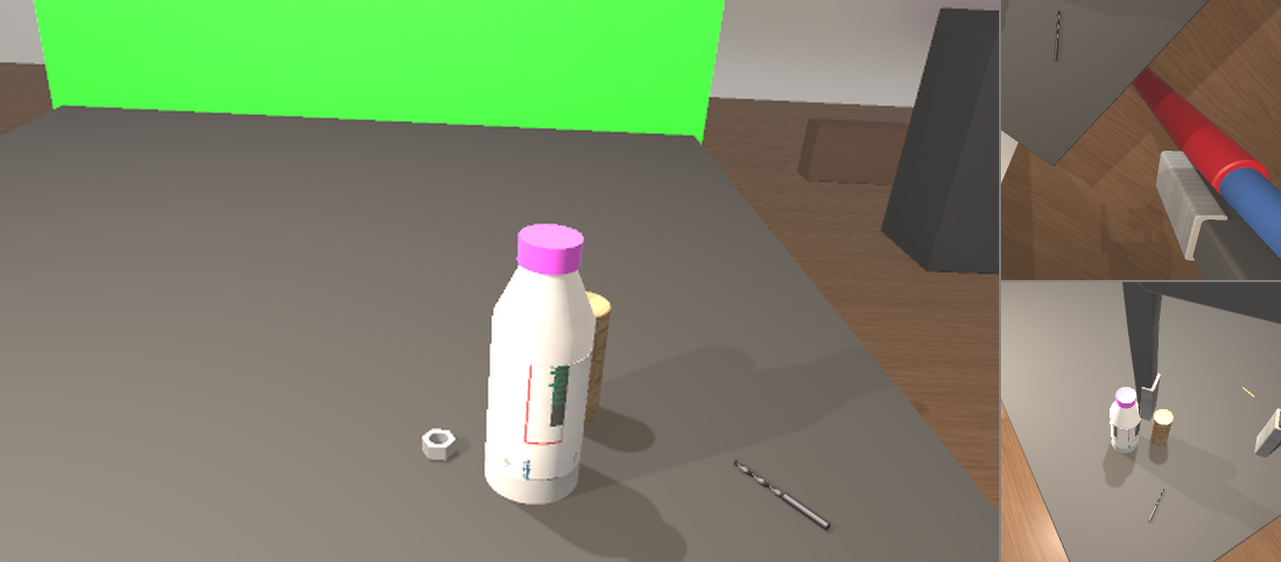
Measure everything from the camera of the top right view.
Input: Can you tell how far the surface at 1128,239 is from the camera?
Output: 1584 mm.
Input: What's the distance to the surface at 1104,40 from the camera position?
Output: 362 mm.
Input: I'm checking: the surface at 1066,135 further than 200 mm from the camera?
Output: Yes.
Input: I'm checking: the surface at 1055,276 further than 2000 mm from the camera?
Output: No.
